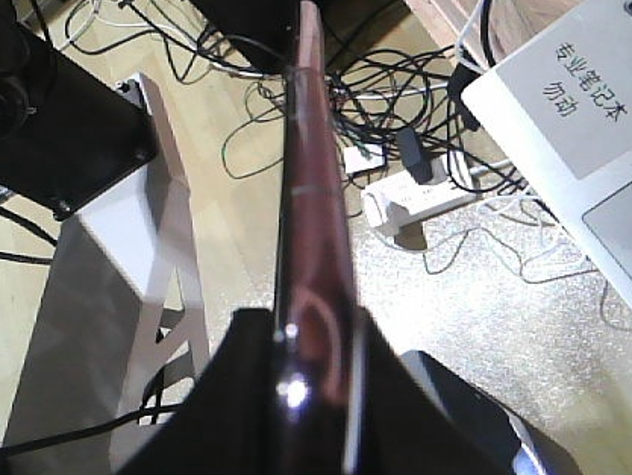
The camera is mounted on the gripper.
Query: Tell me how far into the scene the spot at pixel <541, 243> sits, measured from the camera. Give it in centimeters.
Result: ~119.3 centimeters
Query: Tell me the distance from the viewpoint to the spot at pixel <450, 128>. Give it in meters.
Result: ~1.324 meters
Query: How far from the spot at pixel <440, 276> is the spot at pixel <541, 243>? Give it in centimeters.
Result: ~16.7 centimeters
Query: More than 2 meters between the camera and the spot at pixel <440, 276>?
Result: no
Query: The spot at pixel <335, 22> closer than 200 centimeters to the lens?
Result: yes
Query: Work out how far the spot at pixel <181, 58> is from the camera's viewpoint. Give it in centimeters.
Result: ~169.0 centimeters
